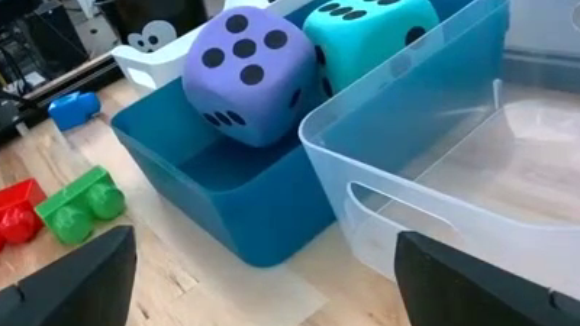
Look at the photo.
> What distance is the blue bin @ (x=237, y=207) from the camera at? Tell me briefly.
The blue bin @ (x=237, y=207) lies at roughly 9.8 inches from the camera.
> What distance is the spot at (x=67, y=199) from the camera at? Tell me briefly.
The spot at (x=67, y=199) lies at roughly 13.9 inches from the camera.
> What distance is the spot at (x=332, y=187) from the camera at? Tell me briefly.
The spot at (x=332, y=187) lies at roughly 9.6 inches from the camera.
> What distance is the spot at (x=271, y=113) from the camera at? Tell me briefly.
The spot at (x=271, y=113) lies at roughly 13.6 inches from the camera.
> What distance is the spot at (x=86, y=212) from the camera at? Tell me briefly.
The spot at (x=86, y=212) lies at roughly 14.2 inches from the camera.
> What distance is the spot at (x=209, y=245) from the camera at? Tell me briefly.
The spot at (x=209, y=245) lies at roughly 12.4 inches from the camera.
